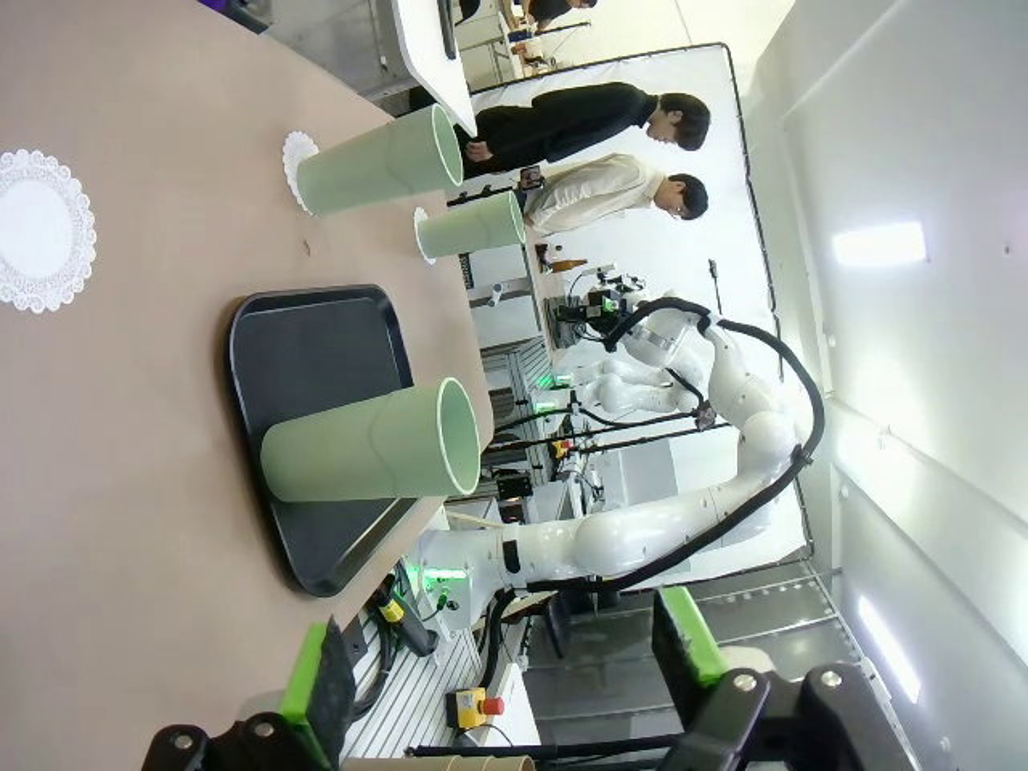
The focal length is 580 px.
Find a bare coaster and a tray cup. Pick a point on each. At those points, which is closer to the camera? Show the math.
Bare coaster: at (40, 225), depth: about 23.7 cm
Tray cup: at (371, 448), depth: about 39.3 cm
Depths: 23.7 < 39.3
Answer: bare coaster
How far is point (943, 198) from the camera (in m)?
2.055
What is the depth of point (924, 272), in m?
2.334
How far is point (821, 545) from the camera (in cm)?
365.8
